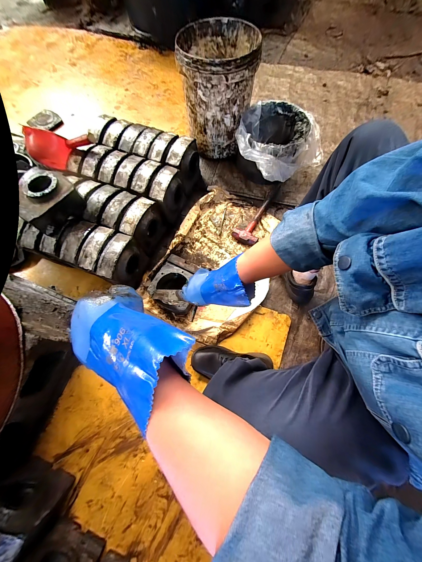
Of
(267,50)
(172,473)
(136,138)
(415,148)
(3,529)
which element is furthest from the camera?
(267,50)

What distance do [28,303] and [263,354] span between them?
0.856 meters

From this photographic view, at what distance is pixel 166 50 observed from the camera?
3.680 feet

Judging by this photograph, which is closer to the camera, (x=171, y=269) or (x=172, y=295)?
(x=172, y=295)

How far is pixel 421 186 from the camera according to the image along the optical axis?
179 millimetres

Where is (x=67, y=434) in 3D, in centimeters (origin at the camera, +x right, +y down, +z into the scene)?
(-44.7, 47.8, 59.9)

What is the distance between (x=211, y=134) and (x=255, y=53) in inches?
10.36

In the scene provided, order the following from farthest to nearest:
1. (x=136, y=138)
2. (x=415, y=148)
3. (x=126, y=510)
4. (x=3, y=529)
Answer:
(x=136, y=138), (x=126, y=510), (x=3, y=529), (x=415, y=148)

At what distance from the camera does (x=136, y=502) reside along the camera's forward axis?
1.874ft

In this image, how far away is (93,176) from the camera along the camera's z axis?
72.6cm

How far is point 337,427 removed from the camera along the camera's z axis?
248 mm

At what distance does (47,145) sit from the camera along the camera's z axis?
0.685 metres

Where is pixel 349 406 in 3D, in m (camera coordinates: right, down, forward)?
(0.200, 0.181, 0.277)

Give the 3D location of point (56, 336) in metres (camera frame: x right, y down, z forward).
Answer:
(-0.474, 0.170, 0.591)

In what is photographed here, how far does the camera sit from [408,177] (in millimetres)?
182

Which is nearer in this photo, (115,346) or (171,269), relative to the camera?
(115,346)

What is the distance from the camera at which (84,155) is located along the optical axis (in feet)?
2.420

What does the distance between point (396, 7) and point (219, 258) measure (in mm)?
1650

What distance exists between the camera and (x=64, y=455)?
583mm

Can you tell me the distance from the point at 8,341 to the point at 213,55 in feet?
3.854

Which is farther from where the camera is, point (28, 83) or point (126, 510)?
point (28, 83)

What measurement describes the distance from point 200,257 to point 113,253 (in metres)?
0.317

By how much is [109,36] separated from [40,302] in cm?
163.2
